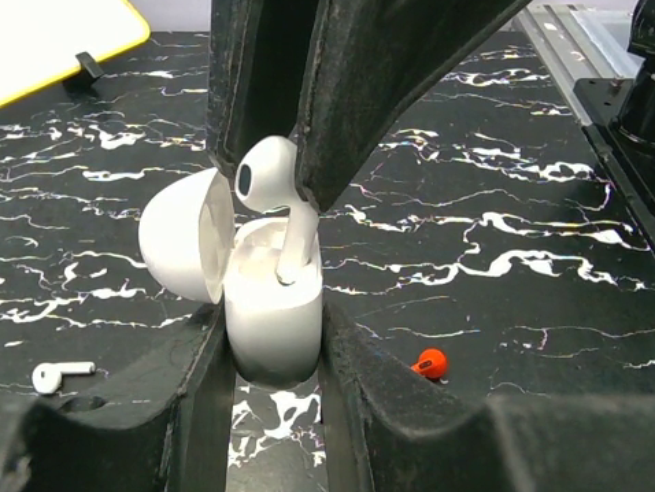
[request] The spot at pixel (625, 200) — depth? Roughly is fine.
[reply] approx. 42 centimeters
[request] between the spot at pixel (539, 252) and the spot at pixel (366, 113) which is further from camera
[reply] the spot at pixel (539, 252)
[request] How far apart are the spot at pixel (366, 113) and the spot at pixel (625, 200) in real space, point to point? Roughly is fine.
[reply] approx. 39 centimeters
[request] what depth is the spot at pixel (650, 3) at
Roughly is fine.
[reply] approx. 39 centimeters
